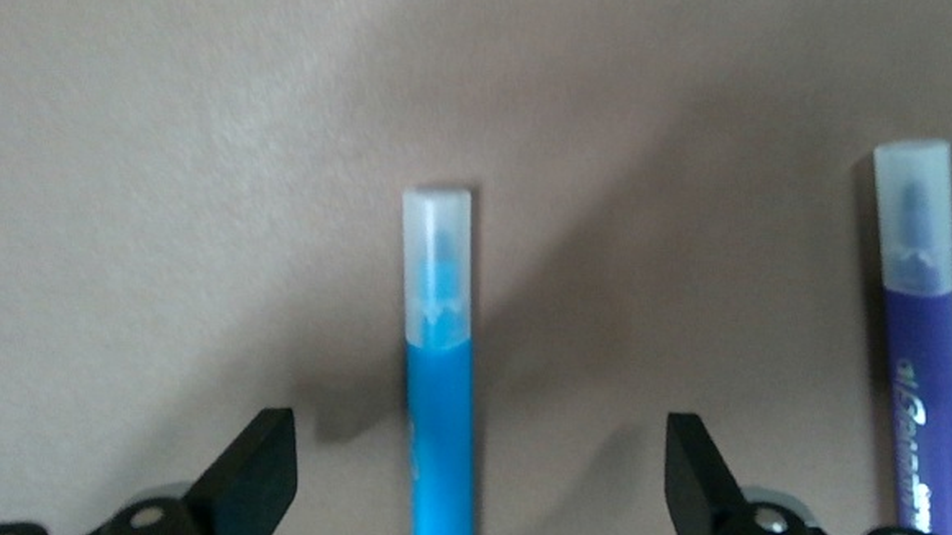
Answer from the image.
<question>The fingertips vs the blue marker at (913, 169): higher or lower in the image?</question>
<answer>lower</answer>
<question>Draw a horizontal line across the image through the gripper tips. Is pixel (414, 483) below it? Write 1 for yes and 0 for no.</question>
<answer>1</answer>
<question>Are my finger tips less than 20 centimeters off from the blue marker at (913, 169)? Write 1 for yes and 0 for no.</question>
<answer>1</answer>
